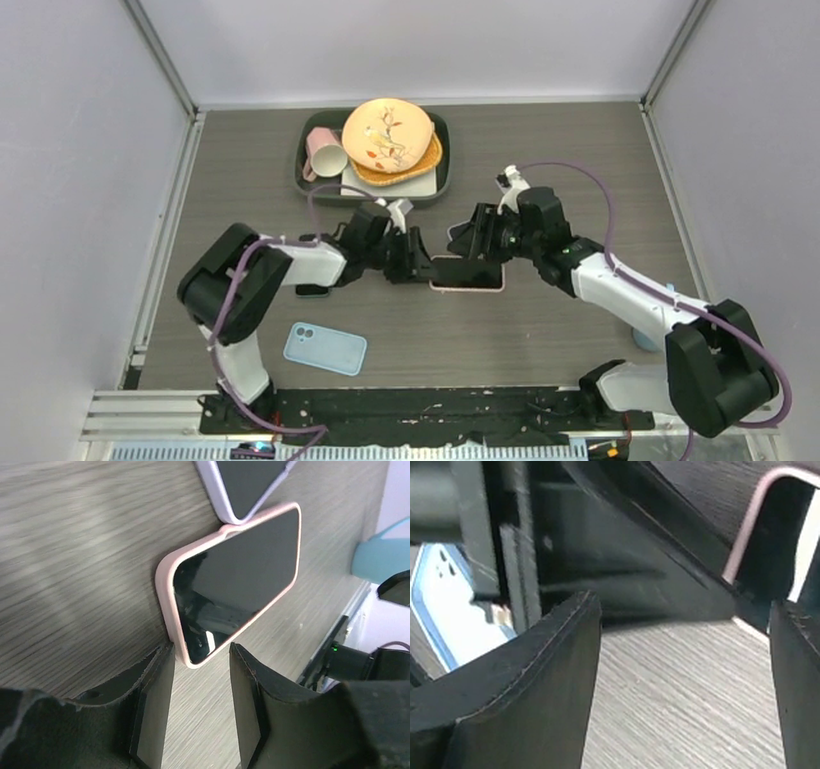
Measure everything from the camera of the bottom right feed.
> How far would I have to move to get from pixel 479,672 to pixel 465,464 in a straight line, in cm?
11.8 centimeters
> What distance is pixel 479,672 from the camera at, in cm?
9.6 centimeters
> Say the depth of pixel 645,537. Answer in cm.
20.9 centimeters
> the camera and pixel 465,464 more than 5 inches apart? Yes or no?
yes
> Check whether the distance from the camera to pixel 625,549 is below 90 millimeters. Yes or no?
no
